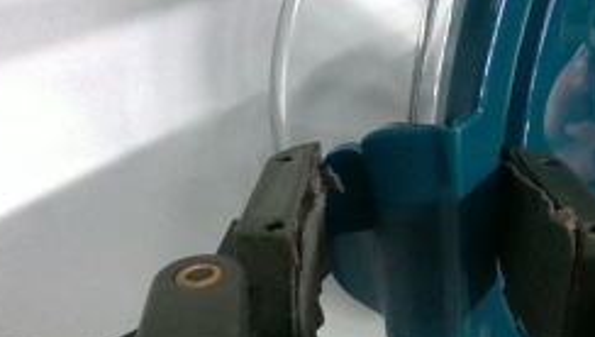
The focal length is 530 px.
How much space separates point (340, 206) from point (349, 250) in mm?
16

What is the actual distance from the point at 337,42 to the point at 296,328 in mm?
153

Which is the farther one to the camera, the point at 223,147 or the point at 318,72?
the point at 318,72

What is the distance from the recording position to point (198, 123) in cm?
16.4

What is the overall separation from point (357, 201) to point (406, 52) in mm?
151

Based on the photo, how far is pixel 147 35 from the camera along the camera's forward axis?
0.164 meters

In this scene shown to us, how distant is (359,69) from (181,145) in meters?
0.087

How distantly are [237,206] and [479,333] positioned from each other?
0.277 feet

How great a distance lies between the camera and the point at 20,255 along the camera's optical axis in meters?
0.127

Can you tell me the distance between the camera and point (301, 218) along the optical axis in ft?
0.277

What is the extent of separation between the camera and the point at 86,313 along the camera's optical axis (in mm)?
130

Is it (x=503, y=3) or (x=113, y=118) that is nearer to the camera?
(x=503, y=3)

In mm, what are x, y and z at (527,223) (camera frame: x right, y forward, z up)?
(39, 85, -9)

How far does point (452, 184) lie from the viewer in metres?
0.088

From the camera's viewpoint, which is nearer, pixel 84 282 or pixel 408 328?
pixel 408 328

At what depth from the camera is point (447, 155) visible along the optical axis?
8.7 cm

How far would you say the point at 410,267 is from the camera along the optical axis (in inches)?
3.81

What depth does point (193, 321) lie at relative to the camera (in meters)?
0.064

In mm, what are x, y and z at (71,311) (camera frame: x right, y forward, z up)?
(-51, 129, -33)

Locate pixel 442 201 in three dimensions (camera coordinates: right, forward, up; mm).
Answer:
(25, 90, -6)

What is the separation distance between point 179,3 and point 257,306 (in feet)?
0.411

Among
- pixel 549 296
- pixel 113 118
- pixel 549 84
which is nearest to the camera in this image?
pixel 549 296

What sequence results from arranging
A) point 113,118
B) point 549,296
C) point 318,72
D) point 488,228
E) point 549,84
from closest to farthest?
point 549,296 < point 488,228 < point 549,84 < point 113,118 < point 318,72
